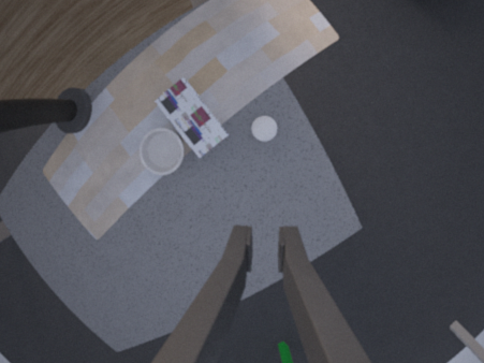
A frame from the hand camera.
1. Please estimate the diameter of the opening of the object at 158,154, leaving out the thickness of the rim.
3 inches.
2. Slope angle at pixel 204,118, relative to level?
1 deg.
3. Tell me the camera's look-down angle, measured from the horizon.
76 deg.
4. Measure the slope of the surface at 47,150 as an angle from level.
1 deg.
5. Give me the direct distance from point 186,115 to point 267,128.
5 inches.
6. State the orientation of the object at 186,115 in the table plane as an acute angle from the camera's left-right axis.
52 deg.
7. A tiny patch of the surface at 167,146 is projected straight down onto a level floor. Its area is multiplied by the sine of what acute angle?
90 deg.
